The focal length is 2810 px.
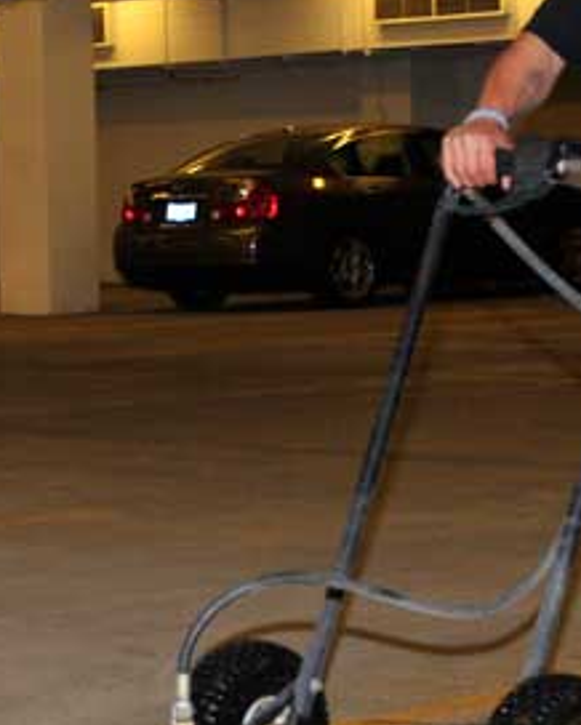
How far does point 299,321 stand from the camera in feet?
69.1

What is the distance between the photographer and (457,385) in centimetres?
1460

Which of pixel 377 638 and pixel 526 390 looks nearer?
pixel 377 638

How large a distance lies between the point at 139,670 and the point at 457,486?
373 cm

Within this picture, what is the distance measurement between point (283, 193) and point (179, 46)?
510 cm

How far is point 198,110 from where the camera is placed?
29.7 meters

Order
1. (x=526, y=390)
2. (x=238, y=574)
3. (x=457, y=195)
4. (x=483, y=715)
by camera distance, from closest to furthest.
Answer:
(x=457, y=195) < (x=483, y=715) < (x=238, y=574) < (x=526, y=390)

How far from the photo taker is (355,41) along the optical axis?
25571 mm

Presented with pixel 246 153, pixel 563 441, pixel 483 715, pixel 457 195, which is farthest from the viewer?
pixel 246 153

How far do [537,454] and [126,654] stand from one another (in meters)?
4.62

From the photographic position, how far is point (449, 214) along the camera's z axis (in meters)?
4.62

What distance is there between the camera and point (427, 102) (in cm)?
2764

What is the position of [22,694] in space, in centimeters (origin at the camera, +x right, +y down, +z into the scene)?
(-58, 72, 615)

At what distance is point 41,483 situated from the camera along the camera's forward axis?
34.3 ft

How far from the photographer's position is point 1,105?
23615 mm

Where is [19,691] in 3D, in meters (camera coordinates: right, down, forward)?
(-0.59, 0.72, 6.19)

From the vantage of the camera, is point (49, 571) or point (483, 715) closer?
point (483, 715)

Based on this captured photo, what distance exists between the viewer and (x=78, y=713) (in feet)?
19.5

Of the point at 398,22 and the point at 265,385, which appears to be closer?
the point at 265,385

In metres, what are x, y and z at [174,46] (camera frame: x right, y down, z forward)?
(-1.10, -3.01, 26.86)

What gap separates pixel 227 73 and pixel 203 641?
22139mm

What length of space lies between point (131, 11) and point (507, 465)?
1721 centimetres

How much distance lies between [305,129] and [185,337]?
4079 mm
